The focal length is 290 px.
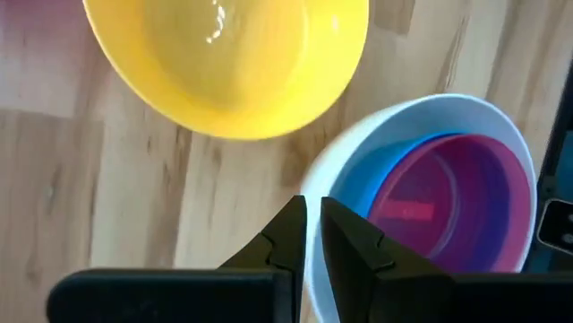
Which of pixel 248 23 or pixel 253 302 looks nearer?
pixel 253 302

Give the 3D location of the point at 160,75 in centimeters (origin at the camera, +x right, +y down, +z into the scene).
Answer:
(-6.7, -4.6, 15.1)

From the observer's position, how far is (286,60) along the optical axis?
0.180 m

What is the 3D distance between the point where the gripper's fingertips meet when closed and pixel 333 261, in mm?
25

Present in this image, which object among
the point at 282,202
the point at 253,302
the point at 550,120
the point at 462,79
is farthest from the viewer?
the point at 550,120

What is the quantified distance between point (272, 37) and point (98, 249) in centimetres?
16.0

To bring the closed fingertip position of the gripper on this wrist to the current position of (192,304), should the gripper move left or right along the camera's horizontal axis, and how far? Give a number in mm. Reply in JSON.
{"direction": "left", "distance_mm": 22}

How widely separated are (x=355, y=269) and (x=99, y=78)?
15.9 centimetres

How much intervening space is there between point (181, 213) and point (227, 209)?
2.8 cm

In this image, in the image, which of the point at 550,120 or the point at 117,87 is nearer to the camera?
the point at 117,87

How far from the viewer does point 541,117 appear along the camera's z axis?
0.945 feet

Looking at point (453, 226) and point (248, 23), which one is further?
point (453, 226)

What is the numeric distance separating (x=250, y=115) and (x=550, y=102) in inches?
12.40

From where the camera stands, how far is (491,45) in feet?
0.822

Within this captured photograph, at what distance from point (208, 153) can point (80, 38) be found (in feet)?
0.285

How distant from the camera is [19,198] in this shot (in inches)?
5.75

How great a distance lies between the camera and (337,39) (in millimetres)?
166

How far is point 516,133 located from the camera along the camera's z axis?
17.8 centimetres

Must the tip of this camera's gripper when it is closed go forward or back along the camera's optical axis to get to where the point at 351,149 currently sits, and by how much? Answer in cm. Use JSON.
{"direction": "forward", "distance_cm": 3.8}

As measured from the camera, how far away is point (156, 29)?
15.2 centimetres

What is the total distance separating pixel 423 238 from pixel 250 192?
0.431 feet

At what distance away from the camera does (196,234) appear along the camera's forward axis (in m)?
0.181

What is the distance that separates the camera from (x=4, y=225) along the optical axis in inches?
5.73

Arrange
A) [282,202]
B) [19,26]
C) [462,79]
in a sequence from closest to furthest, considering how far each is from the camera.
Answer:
[19,26] → [282,202] → [462,79]

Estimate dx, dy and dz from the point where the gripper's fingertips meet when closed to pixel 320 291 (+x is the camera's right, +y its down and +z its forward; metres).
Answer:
(0.006, 0.047, 0.041)

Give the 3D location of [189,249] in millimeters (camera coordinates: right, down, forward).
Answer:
(-62, 53, 181)

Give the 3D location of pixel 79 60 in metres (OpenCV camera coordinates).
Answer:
(-0.108, -0.053, 0.147)
